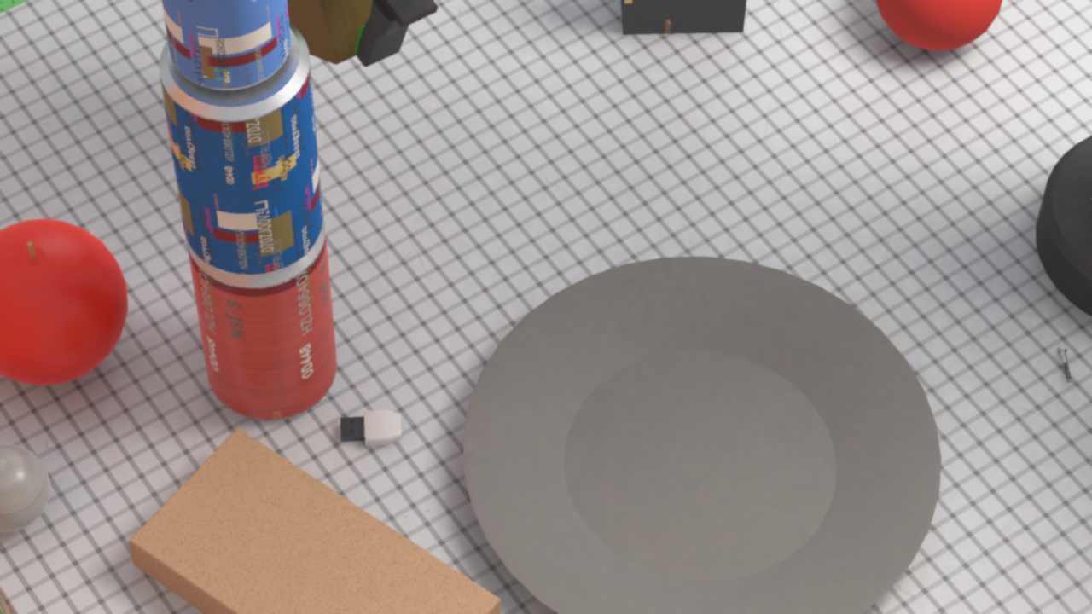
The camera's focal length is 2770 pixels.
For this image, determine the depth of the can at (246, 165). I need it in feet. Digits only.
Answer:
4.0
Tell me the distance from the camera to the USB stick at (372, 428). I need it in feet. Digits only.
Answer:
4.5
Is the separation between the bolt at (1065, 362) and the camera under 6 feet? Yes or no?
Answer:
yes
